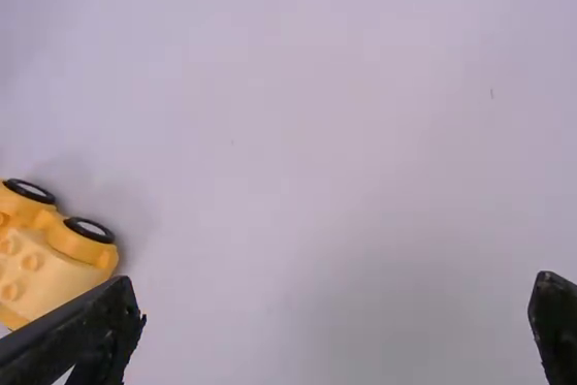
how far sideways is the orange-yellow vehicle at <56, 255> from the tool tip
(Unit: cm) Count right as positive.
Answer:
-14.3
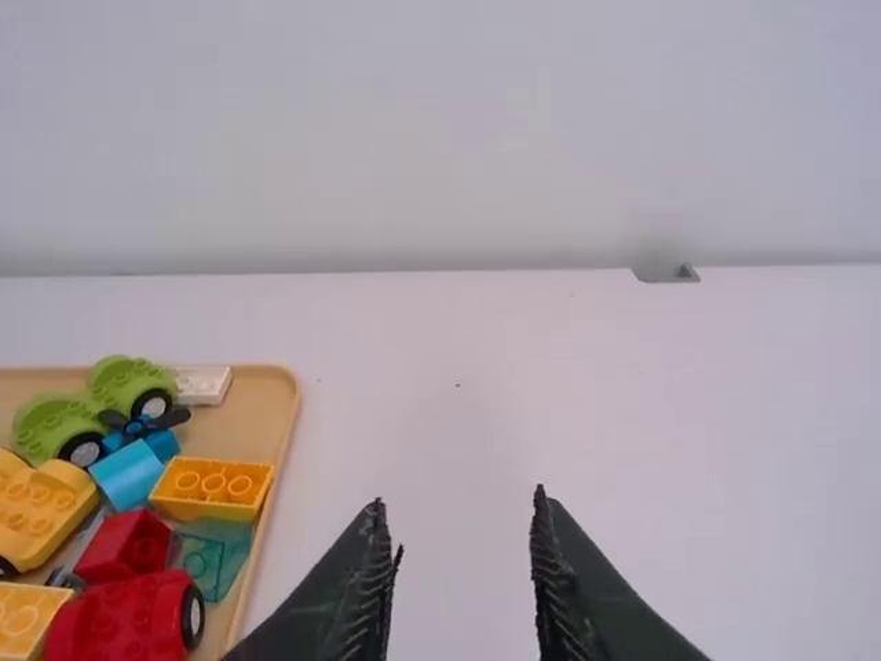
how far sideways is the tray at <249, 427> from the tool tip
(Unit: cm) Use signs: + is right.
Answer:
-14.4
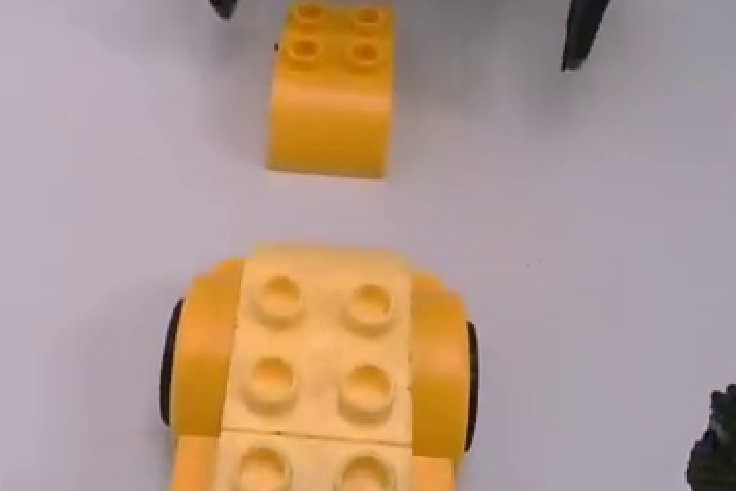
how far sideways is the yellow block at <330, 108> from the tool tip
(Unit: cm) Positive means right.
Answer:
+1.2
